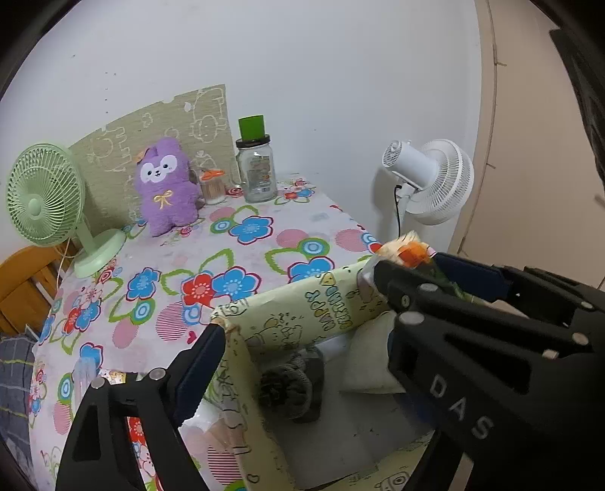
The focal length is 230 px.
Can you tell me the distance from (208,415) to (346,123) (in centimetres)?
72.8

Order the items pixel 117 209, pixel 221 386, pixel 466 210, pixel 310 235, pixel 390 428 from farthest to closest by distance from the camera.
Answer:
1. pixel 466 210
2. pixel 117 209
3. pixel 310 235
4. pixel 390 428
5. pixel 221 386

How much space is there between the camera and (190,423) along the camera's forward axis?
6.66 inches

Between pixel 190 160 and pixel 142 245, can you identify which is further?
pixel 190 160

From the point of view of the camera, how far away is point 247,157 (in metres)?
0.425

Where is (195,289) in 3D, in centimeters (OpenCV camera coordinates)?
(-15.8, 3.7, 30.8)

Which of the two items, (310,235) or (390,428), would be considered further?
(310,235)

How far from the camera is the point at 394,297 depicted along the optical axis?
0.324ft

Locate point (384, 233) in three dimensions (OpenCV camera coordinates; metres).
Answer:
(0.336, -0.127, 0.945)

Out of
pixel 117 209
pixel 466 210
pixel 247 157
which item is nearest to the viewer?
pixel 247 157

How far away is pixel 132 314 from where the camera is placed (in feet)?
0.903

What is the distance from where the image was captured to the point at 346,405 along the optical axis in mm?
179

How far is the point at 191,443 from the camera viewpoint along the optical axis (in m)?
0.153

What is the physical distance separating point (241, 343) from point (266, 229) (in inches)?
10.63

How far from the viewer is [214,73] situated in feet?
1.241

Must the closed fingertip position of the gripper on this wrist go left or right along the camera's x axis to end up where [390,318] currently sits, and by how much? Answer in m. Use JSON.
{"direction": "right", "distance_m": 0.071}

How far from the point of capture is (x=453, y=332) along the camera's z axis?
54 millimetres

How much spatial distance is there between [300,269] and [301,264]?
1.0 cm

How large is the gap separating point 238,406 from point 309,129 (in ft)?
2.110

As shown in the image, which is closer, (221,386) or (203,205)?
(221,386)

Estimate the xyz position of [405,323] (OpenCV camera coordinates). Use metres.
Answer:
(0.029, 0.017, 0.060)

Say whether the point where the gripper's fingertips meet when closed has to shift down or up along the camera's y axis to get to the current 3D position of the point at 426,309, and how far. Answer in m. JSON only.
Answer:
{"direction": "up", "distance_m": 0.019}

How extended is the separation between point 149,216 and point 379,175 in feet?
2.346

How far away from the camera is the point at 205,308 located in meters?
0.281

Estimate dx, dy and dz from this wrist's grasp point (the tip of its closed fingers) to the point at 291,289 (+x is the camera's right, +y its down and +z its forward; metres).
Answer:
(-0.009, -0.016, 0.037)

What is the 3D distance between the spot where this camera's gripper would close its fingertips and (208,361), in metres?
0.060

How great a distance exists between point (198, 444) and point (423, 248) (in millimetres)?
253
